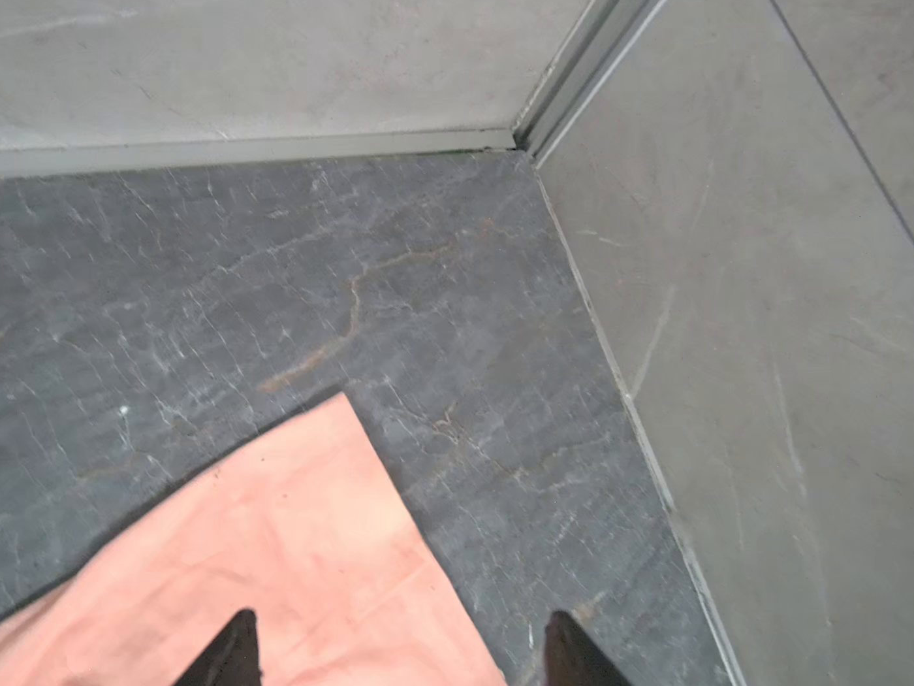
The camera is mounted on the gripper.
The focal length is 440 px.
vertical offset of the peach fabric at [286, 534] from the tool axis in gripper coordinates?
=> Down 11.8 cm.
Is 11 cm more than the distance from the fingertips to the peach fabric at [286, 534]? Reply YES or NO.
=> NO.
